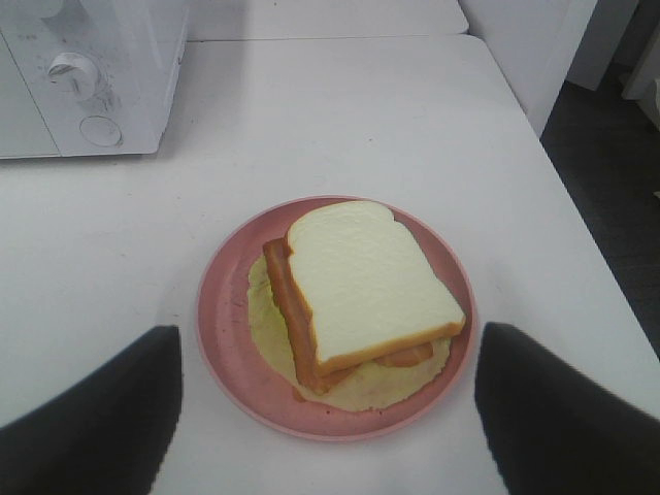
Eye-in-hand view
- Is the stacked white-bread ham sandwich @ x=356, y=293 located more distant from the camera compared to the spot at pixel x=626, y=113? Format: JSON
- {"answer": false}
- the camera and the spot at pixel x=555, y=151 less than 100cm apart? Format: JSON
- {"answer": false}
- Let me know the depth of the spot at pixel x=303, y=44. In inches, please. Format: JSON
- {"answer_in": 27.2}
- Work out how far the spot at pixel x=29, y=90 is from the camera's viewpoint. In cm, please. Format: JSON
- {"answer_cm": 45.2}
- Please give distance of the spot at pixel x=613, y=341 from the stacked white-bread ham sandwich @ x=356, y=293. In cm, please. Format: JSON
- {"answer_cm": 20.9}
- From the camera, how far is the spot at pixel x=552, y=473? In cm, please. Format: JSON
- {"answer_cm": 8.8}
